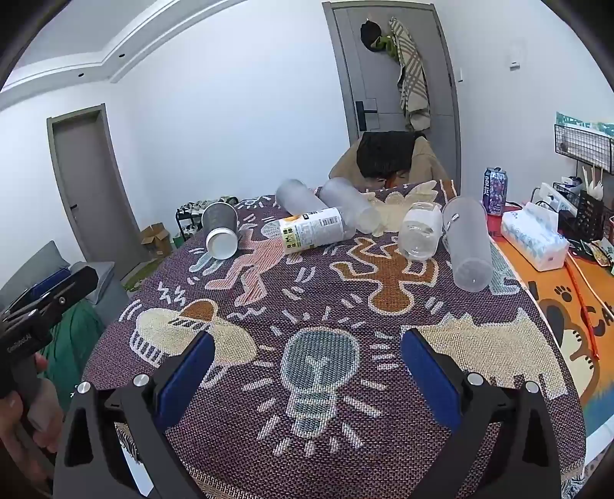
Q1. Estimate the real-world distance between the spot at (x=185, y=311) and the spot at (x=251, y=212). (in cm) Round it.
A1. 37cm

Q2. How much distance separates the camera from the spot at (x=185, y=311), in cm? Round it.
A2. 33cm

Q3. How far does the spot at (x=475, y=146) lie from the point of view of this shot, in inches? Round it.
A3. 46in

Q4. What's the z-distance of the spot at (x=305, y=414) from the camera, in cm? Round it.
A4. 18cm

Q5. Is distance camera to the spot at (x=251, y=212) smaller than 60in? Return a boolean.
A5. True

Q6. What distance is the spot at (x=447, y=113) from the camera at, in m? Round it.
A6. 1.29m

